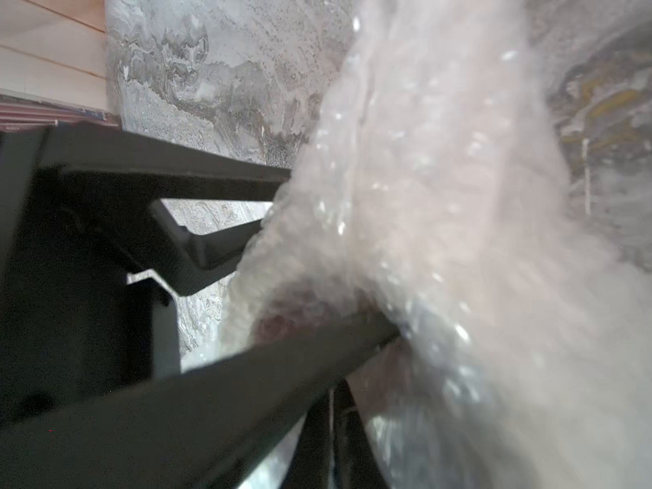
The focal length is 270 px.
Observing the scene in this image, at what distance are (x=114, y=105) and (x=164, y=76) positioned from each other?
0.189m

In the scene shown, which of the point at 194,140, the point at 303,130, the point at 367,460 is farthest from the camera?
the point at 194,140

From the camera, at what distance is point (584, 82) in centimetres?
9.7

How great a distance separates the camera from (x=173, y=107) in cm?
30.5

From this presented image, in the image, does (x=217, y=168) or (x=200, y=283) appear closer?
(x=217, y=168)

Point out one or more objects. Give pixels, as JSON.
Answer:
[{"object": "mug", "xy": [292, 314]}]

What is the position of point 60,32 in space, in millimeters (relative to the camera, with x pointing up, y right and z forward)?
(299, -400, 418)

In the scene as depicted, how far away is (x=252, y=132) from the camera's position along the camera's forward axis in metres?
0.223

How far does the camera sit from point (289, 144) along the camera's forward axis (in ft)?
0.648

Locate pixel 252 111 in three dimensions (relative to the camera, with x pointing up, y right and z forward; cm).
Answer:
(10.0, -5.9, 22.1)

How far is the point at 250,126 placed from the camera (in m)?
0.225

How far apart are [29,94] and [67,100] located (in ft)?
0.130

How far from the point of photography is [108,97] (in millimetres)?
442

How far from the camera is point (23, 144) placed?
0.208ft

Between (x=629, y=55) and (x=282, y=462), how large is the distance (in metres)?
0.159

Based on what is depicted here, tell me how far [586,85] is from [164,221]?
0.506 ft

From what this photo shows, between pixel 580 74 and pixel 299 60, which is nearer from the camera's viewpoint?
pixel 580 74

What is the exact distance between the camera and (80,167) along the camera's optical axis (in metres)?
0.065
